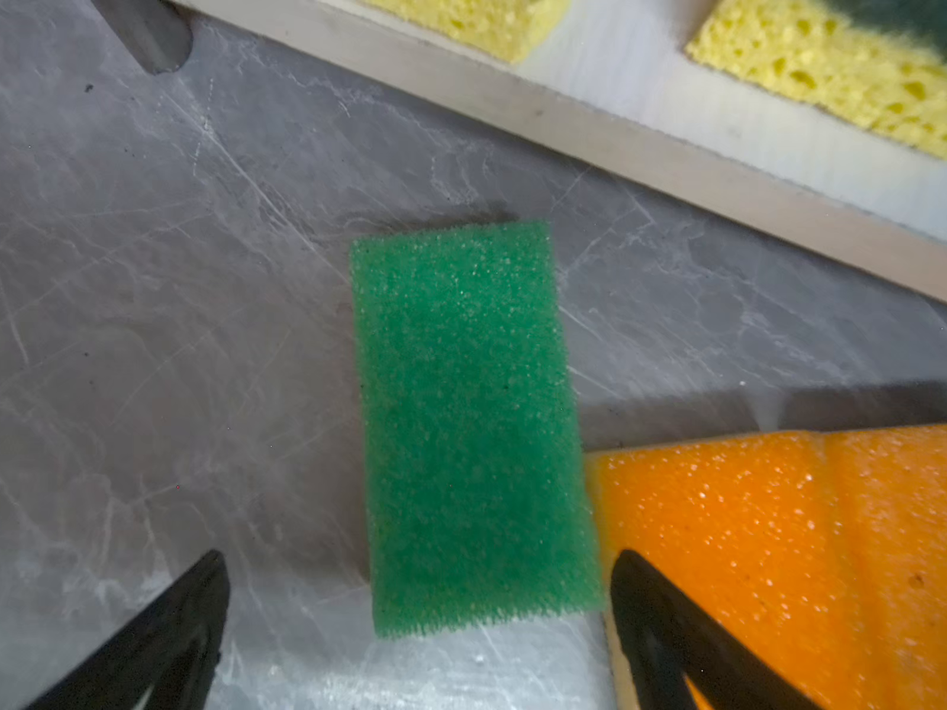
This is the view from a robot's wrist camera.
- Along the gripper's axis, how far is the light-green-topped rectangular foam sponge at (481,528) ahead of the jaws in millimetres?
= 21
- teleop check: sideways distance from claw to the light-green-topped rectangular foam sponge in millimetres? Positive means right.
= 19
